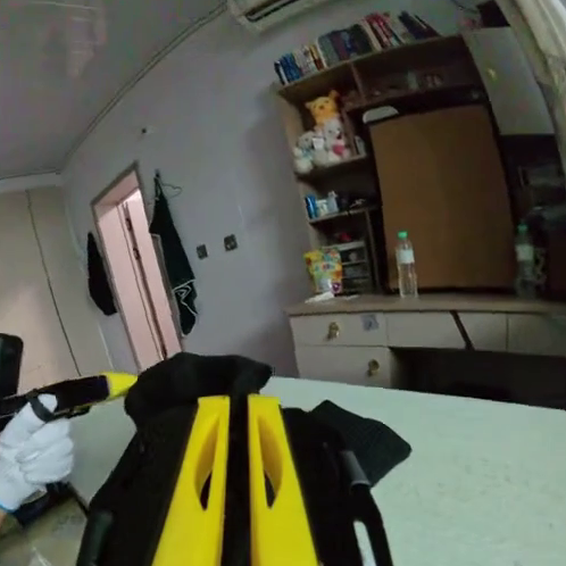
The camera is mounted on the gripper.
further back: the spot at pixel <88, 364> or the spot at pixel <455, 488>: spot at pixel <88, 364>
camera depth of the spot at pixel <272, 347> (cm): 217
estimated depth of the spot at pixel <134, 163> (cm): 249
the spot at pixel <179, 266> or the spot at pixel <102, 221> nearer camera: spot at pixel <179, 266>
the spot at pixel <500, 456> range from camera (cm): 32
